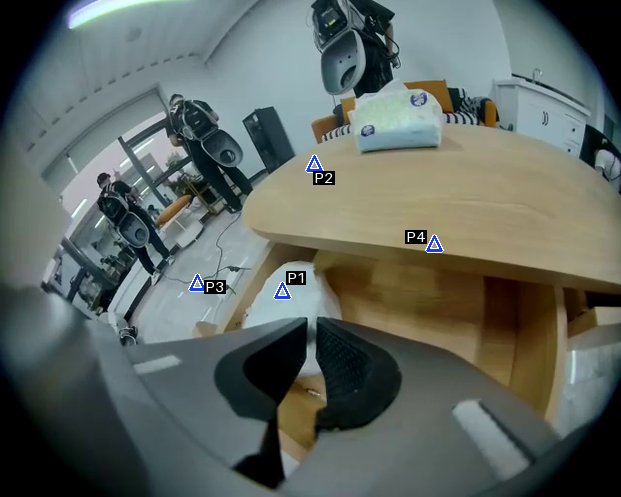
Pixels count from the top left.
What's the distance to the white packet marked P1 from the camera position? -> Depth: 135 millimetres.
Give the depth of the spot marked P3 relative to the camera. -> Around 972 millimetres.
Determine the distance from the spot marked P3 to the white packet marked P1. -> About 1257 millimetres, straight-line.
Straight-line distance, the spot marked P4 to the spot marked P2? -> Around 259 millimetres.
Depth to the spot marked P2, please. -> It's roughly 265 millimetres from the lens.
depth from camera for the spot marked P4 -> Roughly 74 millimetres.
